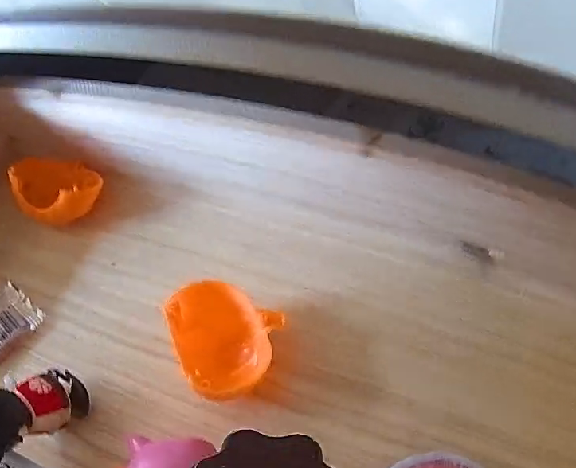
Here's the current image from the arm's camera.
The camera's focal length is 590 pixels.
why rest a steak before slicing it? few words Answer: so it keeps more juice
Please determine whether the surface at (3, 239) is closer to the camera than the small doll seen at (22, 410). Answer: No
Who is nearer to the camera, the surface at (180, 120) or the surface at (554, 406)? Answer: Looks like the surface at (554, 406).
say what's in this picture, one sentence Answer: A pale wooden surface with two hollow orange plastic pieces, a wrapper, a small red and black figure, and a pink object and a dark shape cut off at the bottom edge.
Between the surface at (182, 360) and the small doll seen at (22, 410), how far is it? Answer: They're about 74 mm apart.
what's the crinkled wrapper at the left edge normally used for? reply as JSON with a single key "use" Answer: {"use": "packaging a small item such as a snack or sweet"}
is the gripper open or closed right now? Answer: Can't tell, not enough of the gripper is clearly in view.
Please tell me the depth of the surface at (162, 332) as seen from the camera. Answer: 283 mm from the camera.
